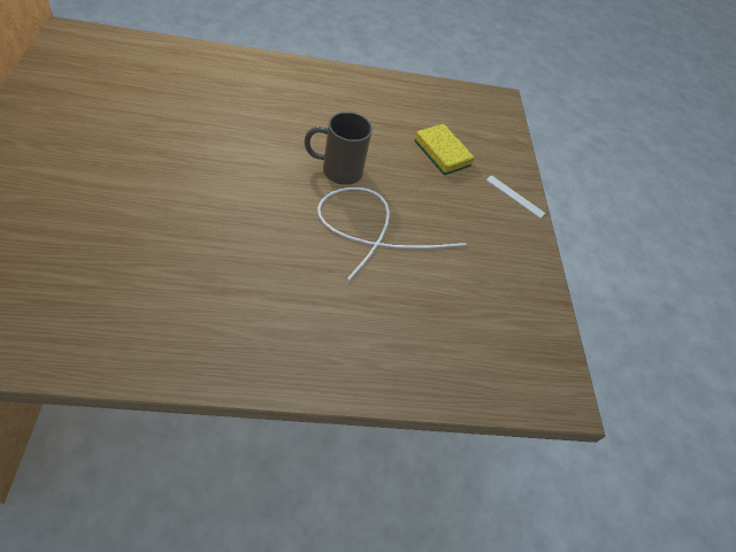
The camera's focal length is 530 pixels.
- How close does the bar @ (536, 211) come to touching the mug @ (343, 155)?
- 0.23 m
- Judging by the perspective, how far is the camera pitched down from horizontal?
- 54 degrees
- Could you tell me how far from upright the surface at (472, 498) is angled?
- 90 degrees
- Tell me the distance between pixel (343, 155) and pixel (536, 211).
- 0.37 m
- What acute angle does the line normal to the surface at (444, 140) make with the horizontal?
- 90 degrees
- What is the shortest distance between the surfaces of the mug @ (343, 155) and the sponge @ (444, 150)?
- 0.13 m
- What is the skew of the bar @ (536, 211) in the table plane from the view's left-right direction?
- 42 degrees
